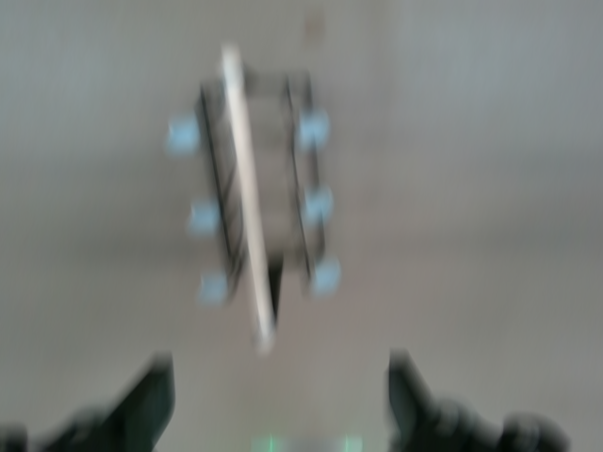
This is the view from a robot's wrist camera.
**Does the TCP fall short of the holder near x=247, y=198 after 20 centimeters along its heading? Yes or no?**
No.

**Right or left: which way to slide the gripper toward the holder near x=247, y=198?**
left

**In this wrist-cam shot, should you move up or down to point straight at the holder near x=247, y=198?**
up

